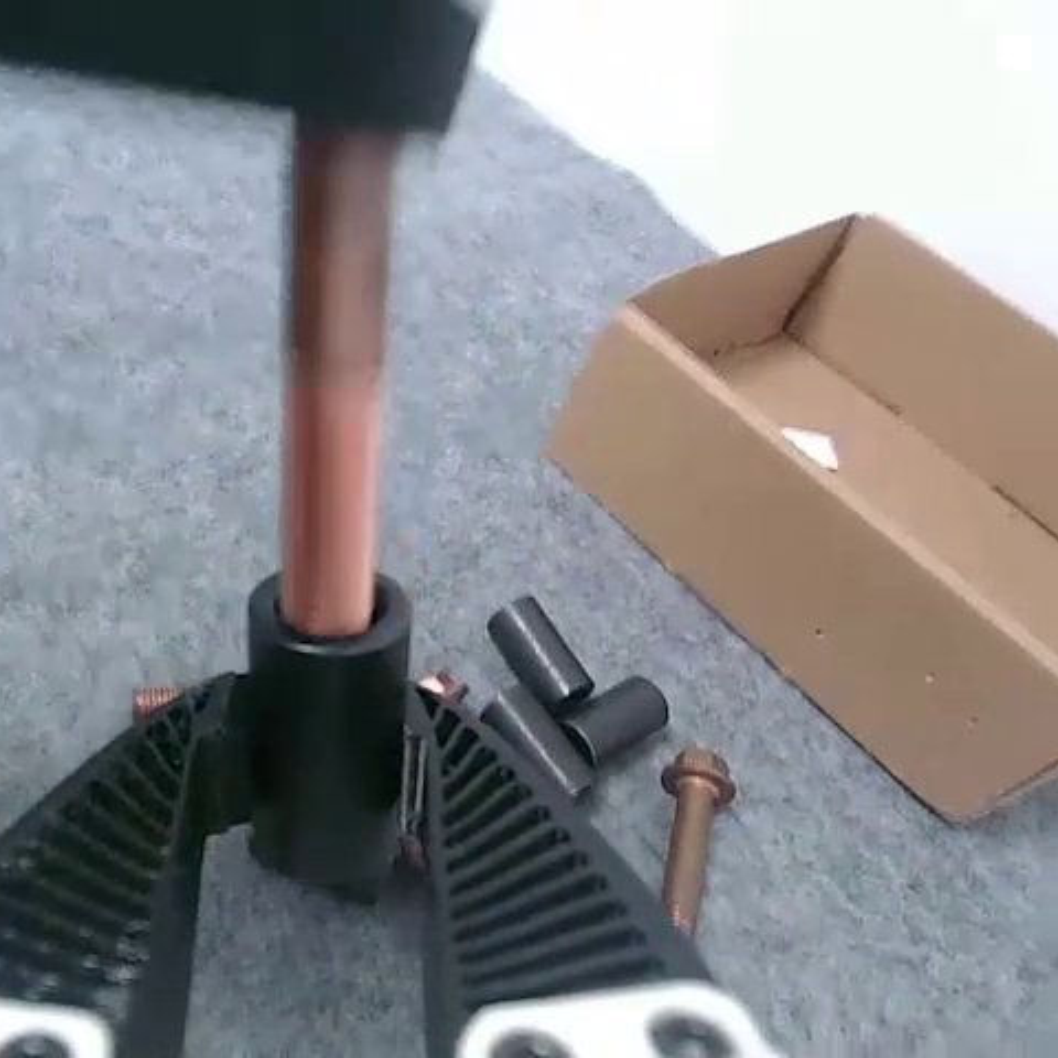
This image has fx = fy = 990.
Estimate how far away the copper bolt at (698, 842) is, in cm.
27.1
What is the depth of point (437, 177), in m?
0.495
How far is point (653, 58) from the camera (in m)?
0.524
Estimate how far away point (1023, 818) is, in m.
0.325
